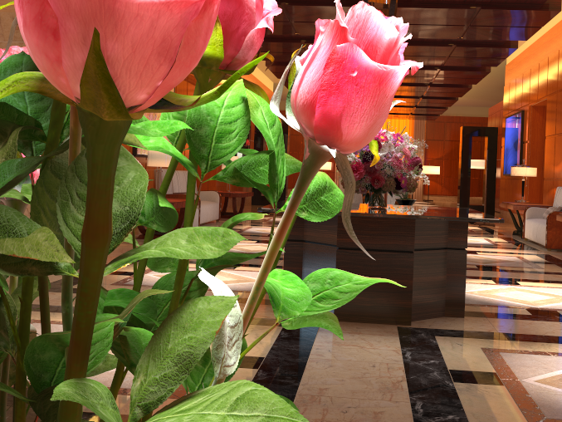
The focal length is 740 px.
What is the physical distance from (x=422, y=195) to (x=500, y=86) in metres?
8.50

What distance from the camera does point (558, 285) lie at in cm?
714

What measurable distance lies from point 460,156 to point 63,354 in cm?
2114

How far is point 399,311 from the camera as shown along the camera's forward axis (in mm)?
4935

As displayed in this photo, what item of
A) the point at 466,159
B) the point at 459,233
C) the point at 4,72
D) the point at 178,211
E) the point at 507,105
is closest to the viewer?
the point at 4,72

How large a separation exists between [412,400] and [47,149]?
125 inches

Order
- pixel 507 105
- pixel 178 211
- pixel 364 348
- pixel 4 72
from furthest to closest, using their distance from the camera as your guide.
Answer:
pixel 507 105, pixel 178 211, pixel 364 348, pixel 4 72

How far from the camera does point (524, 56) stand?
1642 cm

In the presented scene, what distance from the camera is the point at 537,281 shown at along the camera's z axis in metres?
7.38

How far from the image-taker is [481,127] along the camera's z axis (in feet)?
67.0

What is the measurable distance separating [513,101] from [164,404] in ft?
52.1

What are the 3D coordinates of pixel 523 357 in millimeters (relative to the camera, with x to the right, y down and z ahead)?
(1369, 825, 4165)

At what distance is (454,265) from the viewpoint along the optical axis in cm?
527

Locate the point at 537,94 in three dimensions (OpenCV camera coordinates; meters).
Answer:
(5.26, -2.39, 14.84)

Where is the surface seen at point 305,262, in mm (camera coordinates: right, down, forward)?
(182, 369, 5371)

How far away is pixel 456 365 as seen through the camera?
3.95 meters

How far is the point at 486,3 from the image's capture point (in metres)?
9.66

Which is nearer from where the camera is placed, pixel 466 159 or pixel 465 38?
pixel 465 38

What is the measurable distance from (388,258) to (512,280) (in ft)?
9.67

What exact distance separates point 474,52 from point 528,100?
331 centimetres

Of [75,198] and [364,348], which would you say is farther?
[364,348]

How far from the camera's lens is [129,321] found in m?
0.41

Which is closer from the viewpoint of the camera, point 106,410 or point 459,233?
point 106,410
